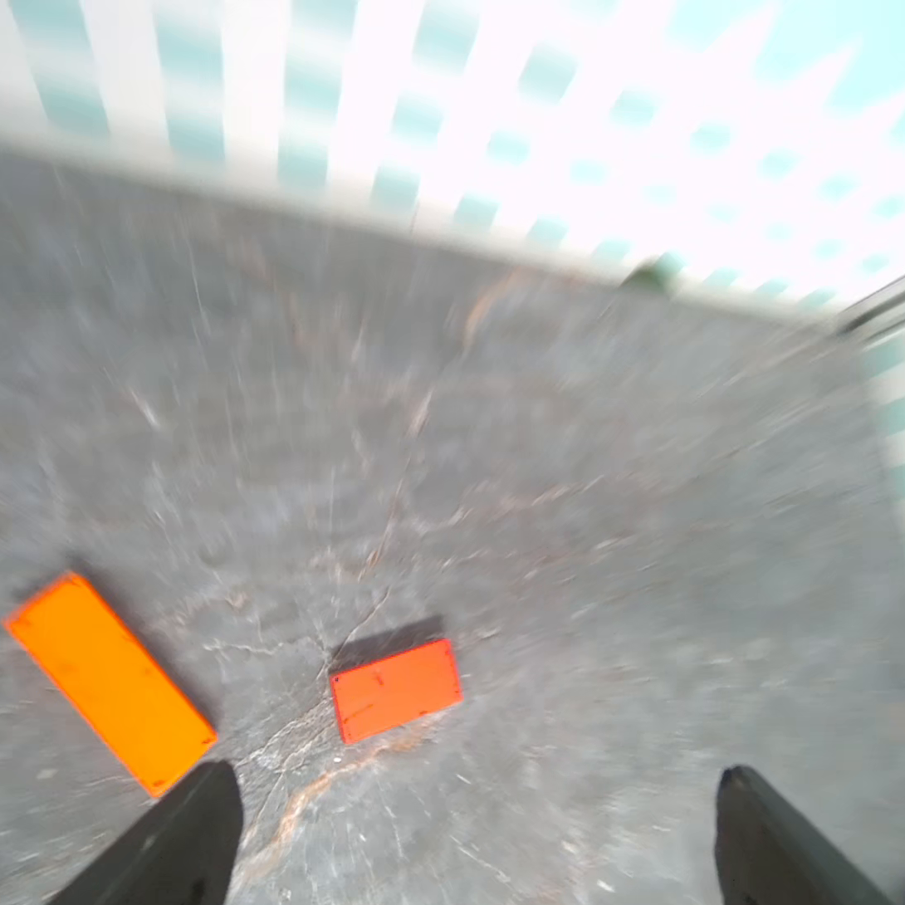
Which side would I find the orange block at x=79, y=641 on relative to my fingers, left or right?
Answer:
Left, as far as I can tell.
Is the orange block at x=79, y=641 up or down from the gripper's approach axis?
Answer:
It's down in the gripper's frame.
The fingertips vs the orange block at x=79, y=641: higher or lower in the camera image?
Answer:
In the camera image, the fingertips appear lower than the orange block at x=79, y=641.
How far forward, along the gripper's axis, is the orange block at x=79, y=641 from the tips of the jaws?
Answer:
Close to 4.7 inches.
